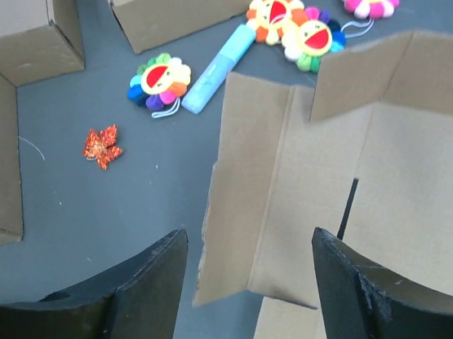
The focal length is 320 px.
Is the target, the cardboard at (2, 215), left or right of where the fingers are?
Answer: left
What's the distance between the gripper's fingertips and the blue marker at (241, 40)?
Answer: 11.0 inches
What's the distance between the gripper's fingertips and the box at (31, 37)?
Answer: 13.1 inches
So how far away from us is the cardboard at (2, 215) in this picture?
Answer: 11.5 inches
